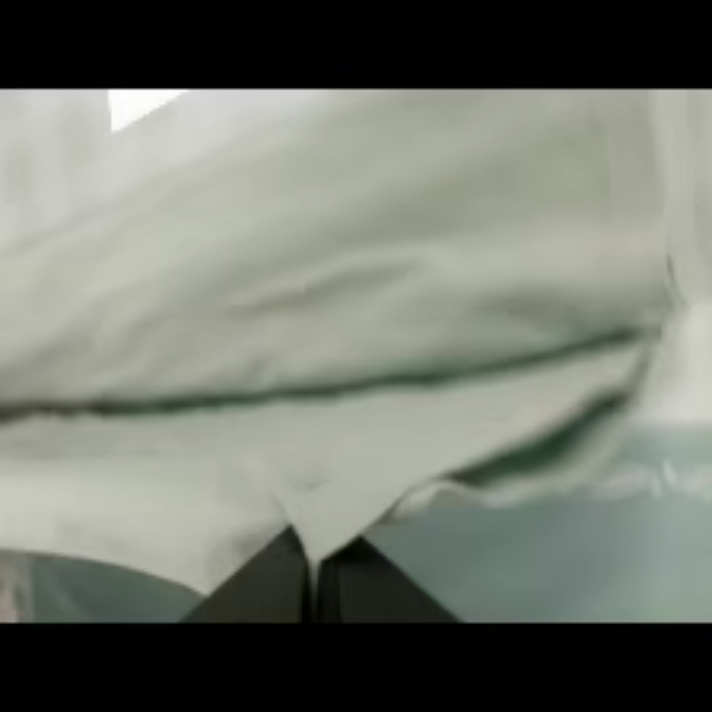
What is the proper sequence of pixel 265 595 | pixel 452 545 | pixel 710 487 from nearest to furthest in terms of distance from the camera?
pixel 265 595, pixel 710 487, pixel 452 545

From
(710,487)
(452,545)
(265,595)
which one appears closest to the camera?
(265,595)

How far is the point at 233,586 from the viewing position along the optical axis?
14.4cm

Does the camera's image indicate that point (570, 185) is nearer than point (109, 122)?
Yes

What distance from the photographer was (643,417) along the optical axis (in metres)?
0.275

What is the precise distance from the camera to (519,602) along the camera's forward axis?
298 mm

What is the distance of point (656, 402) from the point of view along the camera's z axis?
27.2cm

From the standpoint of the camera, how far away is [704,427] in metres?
0.262

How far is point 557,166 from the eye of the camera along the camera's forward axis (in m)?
0.290

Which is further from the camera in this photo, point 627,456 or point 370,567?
point 627,456

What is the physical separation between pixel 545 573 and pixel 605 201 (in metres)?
0.149

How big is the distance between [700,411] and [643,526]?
47mm

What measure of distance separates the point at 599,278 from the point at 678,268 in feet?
0.091

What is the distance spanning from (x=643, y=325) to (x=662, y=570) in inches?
3.59

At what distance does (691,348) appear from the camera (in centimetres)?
26.5

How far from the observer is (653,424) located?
27.2cm

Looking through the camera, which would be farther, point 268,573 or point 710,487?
point 710,487

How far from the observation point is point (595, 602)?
11.14 inches

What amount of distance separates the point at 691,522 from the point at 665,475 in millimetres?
19

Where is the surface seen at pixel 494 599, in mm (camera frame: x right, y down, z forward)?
(77, 84, 303)

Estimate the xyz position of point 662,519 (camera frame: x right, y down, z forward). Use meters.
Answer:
(0.130, 0.045, 0.269)

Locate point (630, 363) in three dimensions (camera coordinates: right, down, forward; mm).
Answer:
(123, -13, 279)

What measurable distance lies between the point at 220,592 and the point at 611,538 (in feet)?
0.632
